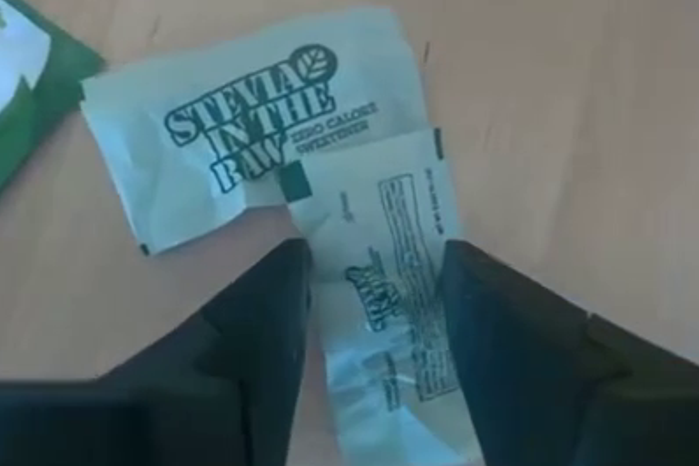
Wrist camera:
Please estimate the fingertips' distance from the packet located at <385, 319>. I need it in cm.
It measures 0.7 cm.
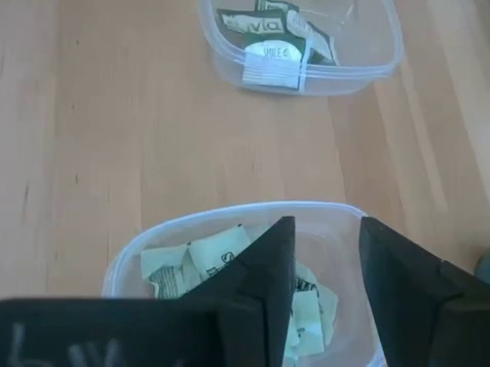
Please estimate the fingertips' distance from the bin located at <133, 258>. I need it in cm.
It measures 13.6 cm.
